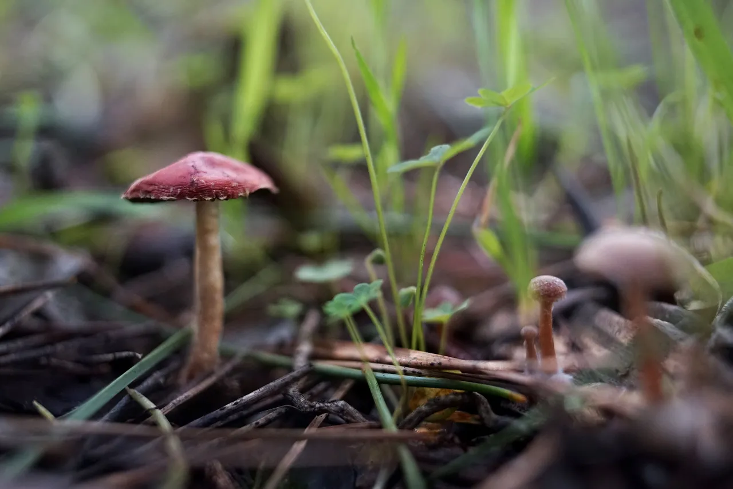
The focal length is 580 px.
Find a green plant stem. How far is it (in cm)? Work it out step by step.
Pixel: (390, 378)
Edge pixels: (227, 349), (526, 399)
Size in the image = √((526 − 227)² + (399 − 349)²) = 303 px
Physical size ≈ 5.6 cm
Distance = focal length × physical size ÷ size in the image = 580 × 5.6 ÷ 303 = 10.7 cm
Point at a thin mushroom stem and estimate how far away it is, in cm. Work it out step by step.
Pixel: (206, 292)
Edge pixels: (201, 373), (211, 201)
Size in the image = √((211 − 201)² + (373 − 201)²) = 172 px
Physical size ≈ 4.1 cm
Distance = focal length × physical size ÷ size in the image = 580 × 4.1 ÷ 172 = 13.8 cm
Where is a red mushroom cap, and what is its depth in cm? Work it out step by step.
Pixel: (200, 180)
Edge pixels: (130, 186), (266, 174)
Size in the image = √((266 − 130)² + (186 − 174)²) = 137 px
Physical size ≈ 2.8 cm
Distance = focal length × physical size ÷ size in the image = 580 × 2.8 ÷ 137 = 11.9 cm
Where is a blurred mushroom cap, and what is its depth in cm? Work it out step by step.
Pixel: (632, 257)
Edge pixels: (579, 248), (686, 267)
Size in the image = √((686 − 579)² + (267 − 248)²) = 109 px
Physical size ≈ 1.7 cm
Distance = focal length × physical size ÷ size in the image = 580 × 1.7 ÷ 109 = 9.0 cm
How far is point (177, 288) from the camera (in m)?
0.187
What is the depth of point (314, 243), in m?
0.189
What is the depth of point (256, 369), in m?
0.135
